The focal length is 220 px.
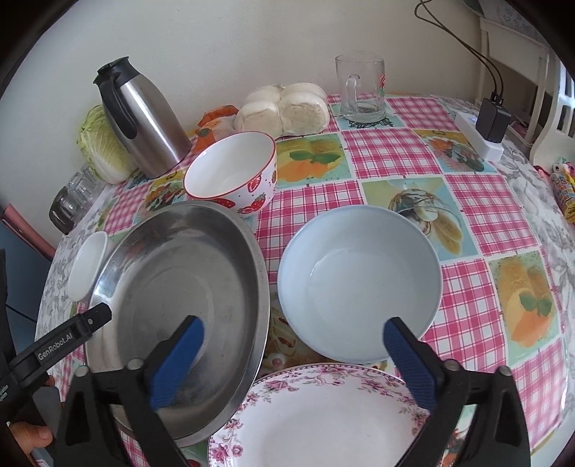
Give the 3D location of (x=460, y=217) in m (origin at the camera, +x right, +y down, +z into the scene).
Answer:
(0.192, -0.041, 0.195)

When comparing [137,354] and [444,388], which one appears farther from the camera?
[137,354]

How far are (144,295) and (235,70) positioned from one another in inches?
19.21

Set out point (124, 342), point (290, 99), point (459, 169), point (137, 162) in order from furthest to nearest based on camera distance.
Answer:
point (137, 162), point (290, 99), point (459, 169), point (124, 342)

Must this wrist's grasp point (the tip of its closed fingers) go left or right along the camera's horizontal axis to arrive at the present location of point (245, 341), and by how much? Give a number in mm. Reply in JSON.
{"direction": "left", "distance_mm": 34}

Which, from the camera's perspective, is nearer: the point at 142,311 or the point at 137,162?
the point at 142,311

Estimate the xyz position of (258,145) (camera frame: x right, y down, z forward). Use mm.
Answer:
(-41, -133, 248)

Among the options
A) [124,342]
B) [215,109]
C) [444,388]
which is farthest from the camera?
[215,109]

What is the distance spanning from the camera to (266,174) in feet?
0.684

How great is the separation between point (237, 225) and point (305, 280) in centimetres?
6.9

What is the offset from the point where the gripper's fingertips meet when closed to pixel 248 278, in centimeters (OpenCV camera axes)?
(-3.4, -1.7, 4.0)

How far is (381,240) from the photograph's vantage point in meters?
0.165

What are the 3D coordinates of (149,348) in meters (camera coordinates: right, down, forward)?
(-0.139, 0.093, 0.169)

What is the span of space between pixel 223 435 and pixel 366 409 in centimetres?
11.4

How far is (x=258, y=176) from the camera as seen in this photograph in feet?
0.649

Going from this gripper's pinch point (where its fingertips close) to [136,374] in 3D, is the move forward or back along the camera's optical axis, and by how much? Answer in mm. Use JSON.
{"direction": "back", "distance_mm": 72}

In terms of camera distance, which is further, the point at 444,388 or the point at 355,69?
the point at 355,69

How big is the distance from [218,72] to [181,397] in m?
0.584

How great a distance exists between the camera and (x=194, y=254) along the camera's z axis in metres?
0.208

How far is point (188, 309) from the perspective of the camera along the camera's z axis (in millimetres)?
182

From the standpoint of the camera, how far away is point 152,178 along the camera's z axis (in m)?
0.379

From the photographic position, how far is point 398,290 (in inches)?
5.92

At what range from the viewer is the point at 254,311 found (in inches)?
5.72

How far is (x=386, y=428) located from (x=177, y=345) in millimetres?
160

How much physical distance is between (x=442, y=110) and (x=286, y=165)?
0.360m

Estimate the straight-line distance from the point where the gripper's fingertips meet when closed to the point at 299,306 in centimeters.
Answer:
2.4

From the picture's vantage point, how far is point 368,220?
0.542 ft
